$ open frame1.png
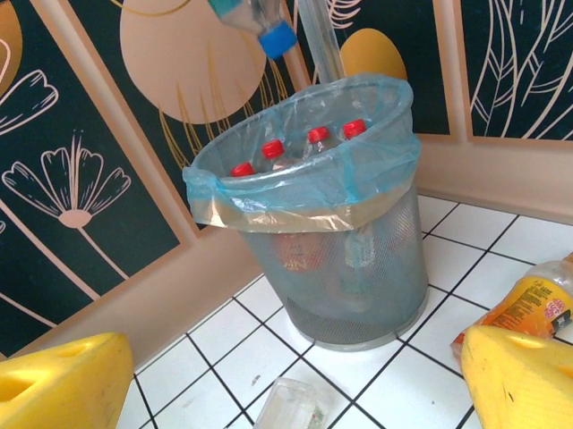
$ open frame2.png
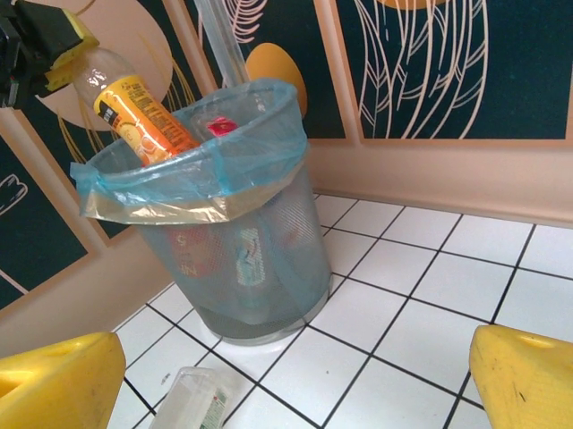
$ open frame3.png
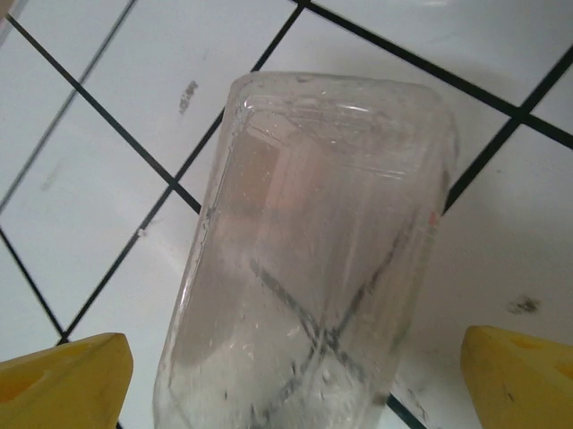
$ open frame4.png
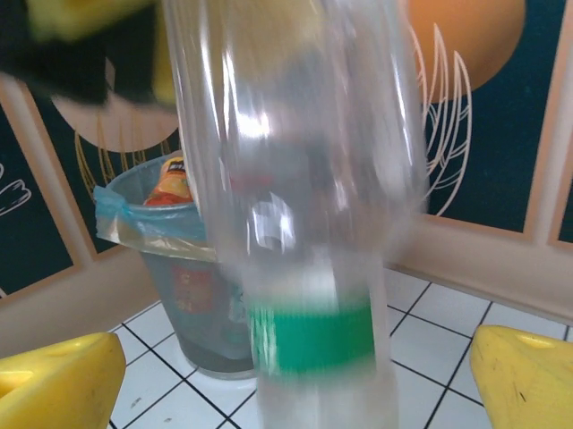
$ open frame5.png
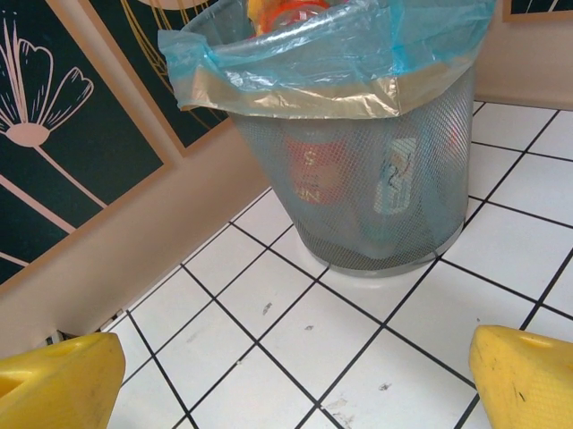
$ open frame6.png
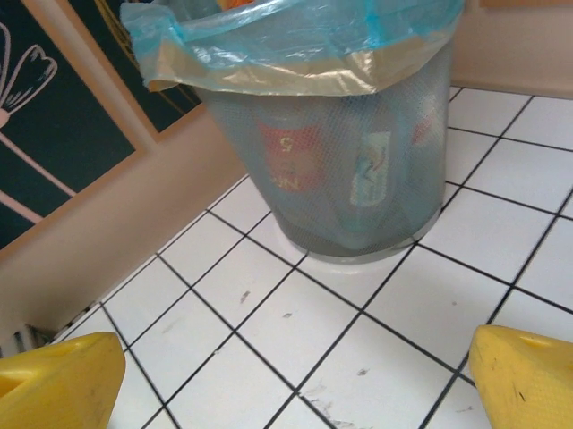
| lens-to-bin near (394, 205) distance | 34.7 centimetres. |
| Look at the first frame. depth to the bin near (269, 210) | 31.8 centimetres. |
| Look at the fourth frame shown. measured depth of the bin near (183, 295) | 43.8 centimetres. |
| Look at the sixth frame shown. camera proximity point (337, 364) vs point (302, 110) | Point (302, 110). |
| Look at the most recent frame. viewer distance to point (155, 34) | 21.9 centimetres. |
